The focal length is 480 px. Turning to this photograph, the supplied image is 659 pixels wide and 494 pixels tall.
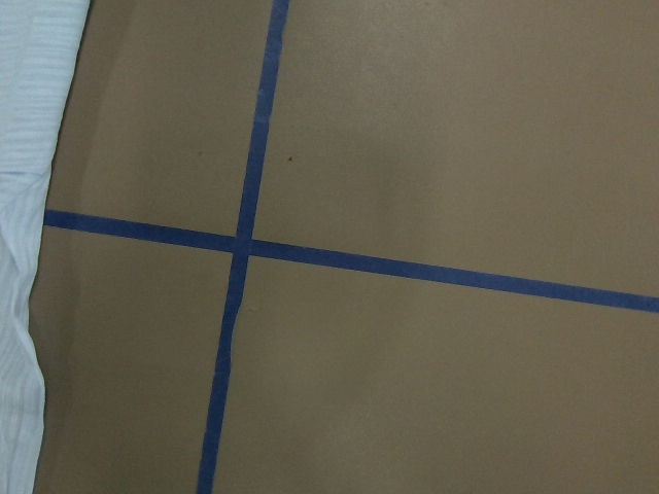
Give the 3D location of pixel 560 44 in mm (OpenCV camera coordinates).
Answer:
(148, -129, 306)

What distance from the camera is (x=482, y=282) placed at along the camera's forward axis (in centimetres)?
30.2

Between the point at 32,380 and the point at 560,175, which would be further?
the point at 560,175

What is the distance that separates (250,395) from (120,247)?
118 millimetres

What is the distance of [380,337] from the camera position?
297 millimetres

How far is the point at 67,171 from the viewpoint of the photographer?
28.1cm

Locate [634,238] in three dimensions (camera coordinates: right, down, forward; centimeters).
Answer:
(19.9, -0.5, 31.1)

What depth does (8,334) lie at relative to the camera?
275 millimetres

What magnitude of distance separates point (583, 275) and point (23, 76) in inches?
14.10

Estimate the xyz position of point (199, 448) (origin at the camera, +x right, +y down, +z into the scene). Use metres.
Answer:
(-0.079, 0.122, 0.287)

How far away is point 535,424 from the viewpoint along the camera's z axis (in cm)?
30.8

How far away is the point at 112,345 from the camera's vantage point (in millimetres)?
283

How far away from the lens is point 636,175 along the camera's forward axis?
31.1 cm

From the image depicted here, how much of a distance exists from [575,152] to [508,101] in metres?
0.06

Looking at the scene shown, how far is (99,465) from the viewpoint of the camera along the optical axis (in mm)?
282

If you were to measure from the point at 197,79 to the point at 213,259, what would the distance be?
4.30 inches

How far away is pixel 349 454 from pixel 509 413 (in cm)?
10.6

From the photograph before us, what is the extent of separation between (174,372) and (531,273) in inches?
9.09

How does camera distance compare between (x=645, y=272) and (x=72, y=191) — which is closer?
(x=72, y=191)

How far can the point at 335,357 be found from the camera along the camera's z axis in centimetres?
29.4
